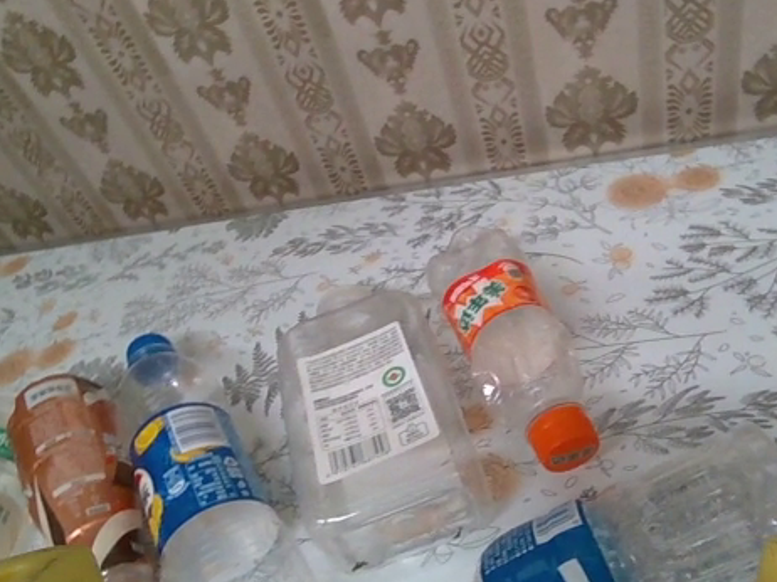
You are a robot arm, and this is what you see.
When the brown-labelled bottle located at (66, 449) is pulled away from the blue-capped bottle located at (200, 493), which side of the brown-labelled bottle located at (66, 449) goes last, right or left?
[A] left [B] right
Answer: B
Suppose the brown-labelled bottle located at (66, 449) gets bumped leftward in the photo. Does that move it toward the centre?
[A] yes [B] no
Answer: B
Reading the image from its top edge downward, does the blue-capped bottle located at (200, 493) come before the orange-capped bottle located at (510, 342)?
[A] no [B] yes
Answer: A
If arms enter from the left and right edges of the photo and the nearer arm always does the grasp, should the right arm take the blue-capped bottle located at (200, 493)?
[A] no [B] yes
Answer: A
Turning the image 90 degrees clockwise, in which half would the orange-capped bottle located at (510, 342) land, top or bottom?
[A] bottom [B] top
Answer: A
